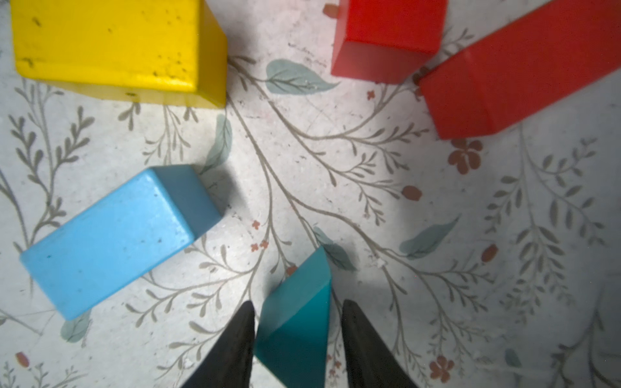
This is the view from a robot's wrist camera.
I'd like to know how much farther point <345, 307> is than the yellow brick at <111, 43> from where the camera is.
0.024 meters
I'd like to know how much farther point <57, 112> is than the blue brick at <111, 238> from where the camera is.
0.022 meters
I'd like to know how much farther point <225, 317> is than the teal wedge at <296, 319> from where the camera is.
0.029 meters
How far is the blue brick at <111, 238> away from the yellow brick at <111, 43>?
0.058 meters
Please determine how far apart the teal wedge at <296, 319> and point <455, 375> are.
0.102 meters
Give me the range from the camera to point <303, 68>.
0.095 meters
